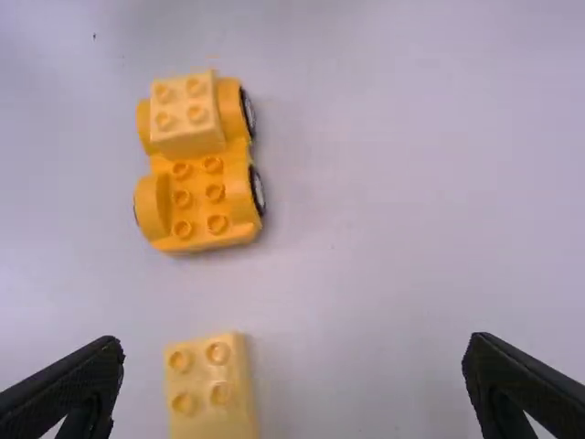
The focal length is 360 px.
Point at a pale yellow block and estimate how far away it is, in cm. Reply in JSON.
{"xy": [186, 123], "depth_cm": 17.2}
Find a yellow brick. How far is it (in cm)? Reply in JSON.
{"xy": [210, 396], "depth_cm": 14.7}
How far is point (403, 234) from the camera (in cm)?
18.2
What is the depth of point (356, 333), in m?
0.169
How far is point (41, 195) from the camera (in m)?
0.216
